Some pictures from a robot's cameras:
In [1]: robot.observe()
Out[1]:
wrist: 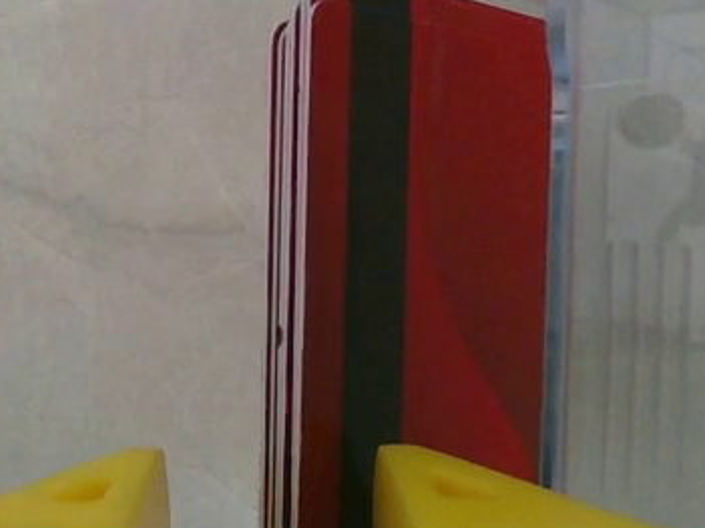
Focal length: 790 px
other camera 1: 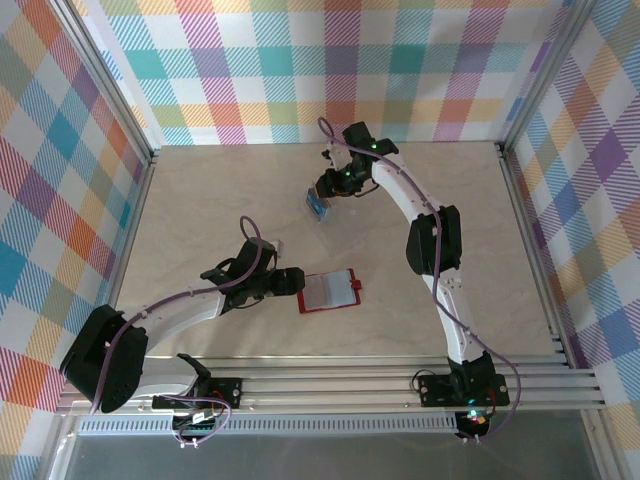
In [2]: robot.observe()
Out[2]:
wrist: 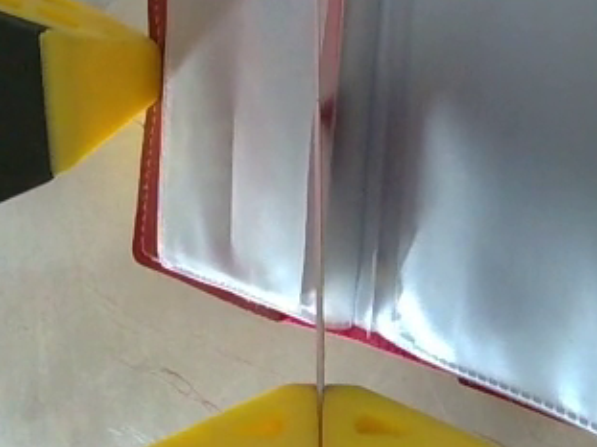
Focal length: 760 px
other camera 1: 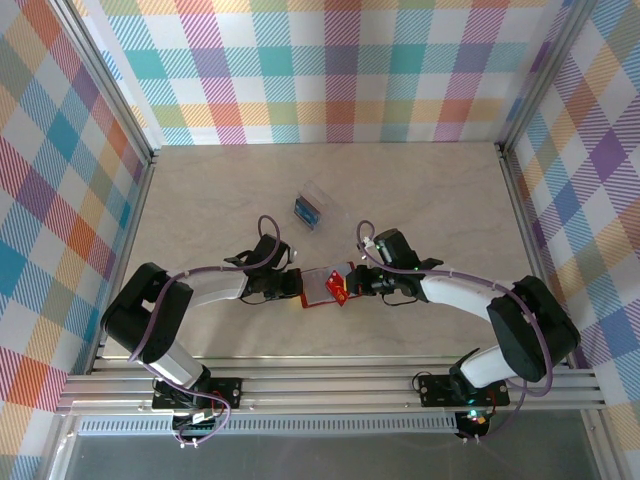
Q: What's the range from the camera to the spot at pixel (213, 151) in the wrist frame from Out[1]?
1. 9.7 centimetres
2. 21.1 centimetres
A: 2. 21.1 centimetres
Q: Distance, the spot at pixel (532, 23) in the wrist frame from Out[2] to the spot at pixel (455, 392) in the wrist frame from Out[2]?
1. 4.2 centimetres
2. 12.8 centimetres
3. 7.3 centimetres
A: 3. 7.3 centimetres
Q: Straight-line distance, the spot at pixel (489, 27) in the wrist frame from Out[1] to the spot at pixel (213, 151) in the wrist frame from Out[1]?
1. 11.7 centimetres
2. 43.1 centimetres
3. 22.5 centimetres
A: 1. 11.7 centimetres
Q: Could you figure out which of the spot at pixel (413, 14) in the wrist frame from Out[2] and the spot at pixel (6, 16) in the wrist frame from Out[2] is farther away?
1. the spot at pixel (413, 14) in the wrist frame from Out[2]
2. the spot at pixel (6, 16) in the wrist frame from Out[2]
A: 2. the spot at pixel (6, 16) in the wrist frame from Out[2]
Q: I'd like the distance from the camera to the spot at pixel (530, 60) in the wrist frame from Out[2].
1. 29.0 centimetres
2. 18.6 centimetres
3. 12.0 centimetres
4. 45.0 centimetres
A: 3. 12.0 centimetres
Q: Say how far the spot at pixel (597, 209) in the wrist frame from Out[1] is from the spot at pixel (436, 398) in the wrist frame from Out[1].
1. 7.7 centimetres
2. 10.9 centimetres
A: 1. 7.7 centimetres
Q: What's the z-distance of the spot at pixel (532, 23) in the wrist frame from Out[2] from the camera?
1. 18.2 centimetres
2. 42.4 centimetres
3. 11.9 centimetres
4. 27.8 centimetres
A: 3. 11.9 centimetres
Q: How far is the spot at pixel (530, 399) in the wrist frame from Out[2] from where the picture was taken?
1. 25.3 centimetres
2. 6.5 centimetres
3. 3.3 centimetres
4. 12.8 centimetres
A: 4. 12.8 centimetres
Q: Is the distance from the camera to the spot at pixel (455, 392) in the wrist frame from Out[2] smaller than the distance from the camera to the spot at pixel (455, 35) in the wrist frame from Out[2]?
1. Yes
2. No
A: 2. No
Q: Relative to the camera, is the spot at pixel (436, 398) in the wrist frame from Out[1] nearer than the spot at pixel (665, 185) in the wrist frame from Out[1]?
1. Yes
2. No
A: 1. Yes
